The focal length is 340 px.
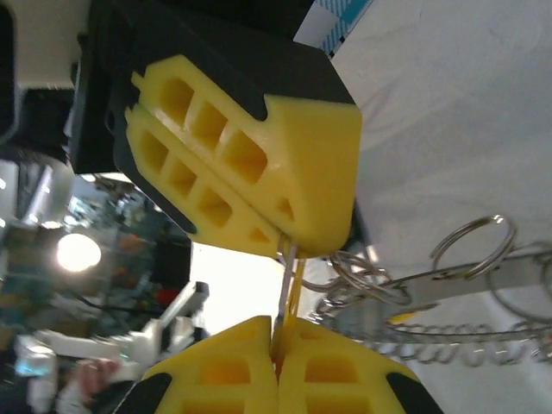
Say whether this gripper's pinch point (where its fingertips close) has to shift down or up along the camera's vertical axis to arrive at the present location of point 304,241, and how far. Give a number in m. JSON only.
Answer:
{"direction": "up", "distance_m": 0.027}

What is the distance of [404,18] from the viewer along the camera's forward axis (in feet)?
1.42

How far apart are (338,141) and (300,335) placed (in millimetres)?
47

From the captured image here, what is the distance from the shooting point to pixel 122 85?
0.307 feet

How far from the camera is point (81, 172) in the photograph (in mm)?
123

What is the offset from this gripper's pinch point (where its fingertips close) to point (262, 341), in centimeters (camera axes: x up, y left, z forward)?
(0.5, 0.4, -1.7)

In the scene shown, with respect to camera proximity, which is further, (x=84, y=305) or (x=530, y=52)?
(x=84, y=305)

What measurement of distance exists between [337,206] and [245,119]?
30mm

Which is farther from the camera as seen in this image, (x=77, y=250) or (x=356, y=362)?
(x=77, y=250)

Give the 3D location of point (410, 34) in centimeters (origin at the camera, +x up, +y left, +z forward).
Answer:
(21.5, -17.1, 41.7)

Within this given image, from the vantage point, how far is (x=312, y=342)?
75 millimetres

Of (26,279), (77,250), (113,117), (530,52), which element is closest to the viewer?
(113,117)

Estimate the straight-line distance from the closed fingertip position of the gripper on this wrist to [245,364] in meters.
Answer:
0.03

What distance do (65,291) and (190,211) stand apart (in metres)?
4.32

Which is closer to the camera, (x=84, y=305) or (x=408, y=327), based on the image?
(x=408, y=327)

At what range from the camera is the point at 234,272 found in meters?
0.69

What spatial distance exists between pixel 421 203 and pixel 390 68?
0.653ft

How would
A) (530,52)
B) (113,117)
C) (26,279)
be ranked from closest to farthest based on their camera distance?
(113,117)
(530,52)
(26,279)

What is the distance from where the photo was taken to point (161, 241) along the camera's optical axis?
359.1 cm

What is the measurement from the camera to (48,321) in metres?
3.55

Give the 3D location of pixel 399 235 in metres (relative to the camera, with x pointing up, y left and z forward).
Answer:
(-0.029, -0.134, 0.355)

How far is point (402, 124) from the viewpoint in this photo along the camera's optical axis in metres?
0.39

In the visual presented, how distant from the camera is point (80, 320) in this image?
3654 millimetres

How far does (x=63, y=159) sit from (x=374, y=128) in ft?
1.28

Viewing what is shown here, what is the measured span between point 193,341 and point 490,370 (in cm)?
62.2

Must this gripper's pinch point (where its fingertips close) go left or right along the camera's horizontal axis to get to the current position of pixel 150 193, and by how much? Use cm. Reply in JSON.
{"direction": "left", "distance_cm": 3.8}

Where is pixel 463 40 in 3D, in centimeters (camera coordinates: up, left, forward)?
(17.4, -19.8, 34.6)
